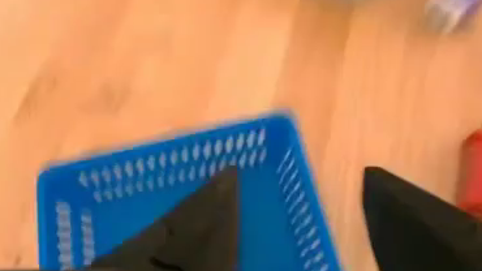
[INFO] the blue basket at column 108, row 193 offset from gripper (L/R): left by 11.1cm
[INFO] depth at the blue basket: 27.8cm
[INFO] wrist frame vert delta from the gripper axis to the blue basket: down by 9.3cm
